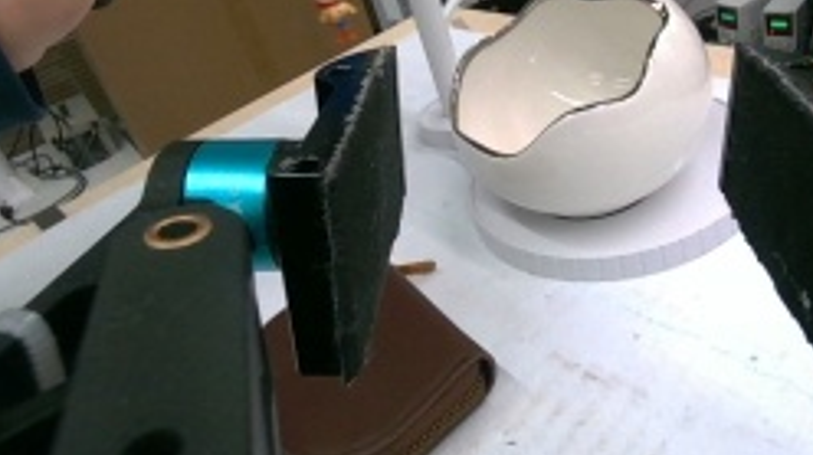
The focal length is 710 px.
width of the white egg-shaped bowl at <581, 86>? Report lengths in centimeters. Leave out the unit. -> 12.8
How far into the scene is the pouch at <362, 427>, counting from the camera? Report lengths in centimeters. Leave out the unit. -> 27.2
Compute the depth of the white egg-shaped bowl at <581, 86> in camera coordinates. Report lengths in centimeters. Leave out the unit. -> 41.2
